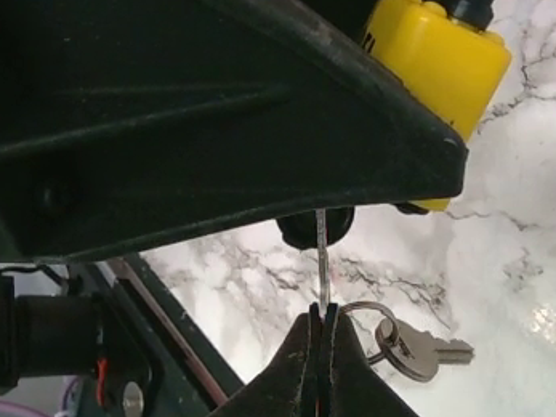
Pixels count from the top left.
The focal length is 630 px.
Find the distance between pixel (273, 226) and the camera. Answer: About 35.4 centimetres.
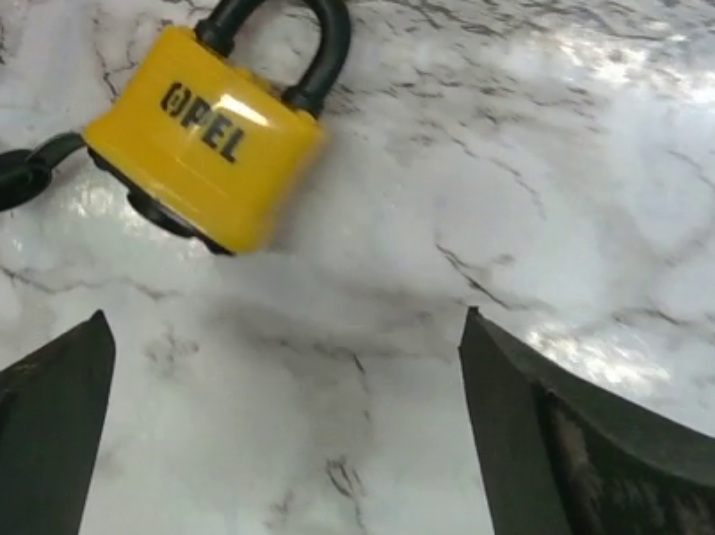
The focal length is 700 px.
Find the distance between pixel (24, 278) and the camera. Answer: About 19.5 centimetres.
